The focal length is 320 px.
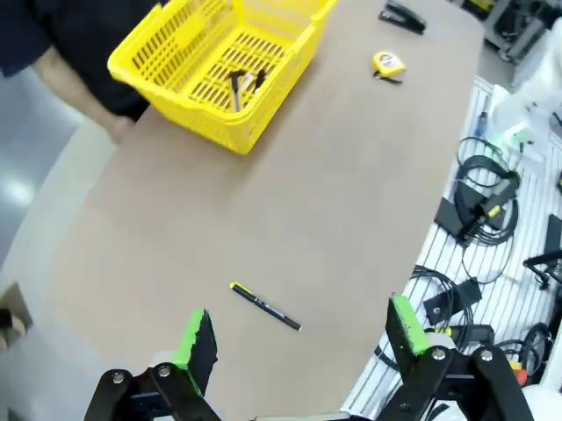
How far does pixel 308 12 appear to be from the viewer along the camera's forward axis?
20.64 inches

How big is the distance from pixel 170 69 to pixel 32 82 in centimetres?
220.7

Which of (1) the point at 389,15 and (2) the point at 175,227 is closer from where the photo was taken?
(2) the point at 175,227

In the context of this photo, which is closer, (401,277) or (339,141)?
(401,277)

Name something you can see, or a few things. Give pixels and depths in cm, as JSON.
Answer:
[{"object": "pen", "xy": [264, 306], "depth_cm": 49.2}]

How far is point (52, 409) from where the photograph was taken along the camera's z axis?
1160mm

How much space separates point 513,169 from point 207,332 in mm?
909

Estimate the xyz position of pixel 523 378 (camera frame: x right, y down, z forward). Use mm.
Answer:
(539, 365, 479)

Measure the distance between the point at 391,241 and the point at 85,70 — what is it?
73.7cm

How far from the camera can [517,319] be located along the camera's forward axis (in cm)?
61.5

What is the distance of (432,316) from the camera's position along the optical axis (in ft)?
2.01

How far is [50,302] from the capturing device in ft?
1.64

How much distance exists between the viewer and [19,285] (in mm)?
1349

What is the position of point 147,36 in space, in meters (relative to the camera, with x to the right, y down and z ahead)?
(-0.215, -0.287, 0.430)

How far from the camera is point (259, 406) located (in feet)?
1.49

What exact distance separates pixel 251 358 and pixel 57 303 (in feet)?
1.29

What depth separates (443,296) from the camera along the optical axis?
0.62m

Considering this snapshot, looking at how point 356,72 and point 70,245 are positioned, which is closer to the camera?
point 70,245
